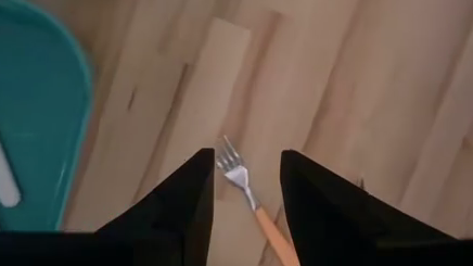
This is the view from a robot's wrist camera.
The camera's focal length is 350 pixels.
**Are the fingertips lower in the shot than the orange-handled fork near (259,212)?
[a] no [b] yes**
[a] no

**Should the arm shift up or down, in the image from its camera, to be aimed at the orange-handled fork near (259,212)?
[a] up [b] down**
[b] down

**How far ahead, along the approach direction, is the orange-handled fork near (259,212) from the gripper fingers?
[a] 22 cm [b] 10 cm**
[a] 22 cm

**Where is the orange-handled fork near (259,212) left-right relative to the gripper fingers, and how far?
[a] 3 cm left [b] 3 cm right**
[b] 3 cm right

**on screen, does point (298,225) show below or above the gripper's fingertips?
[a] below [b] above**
[a] below

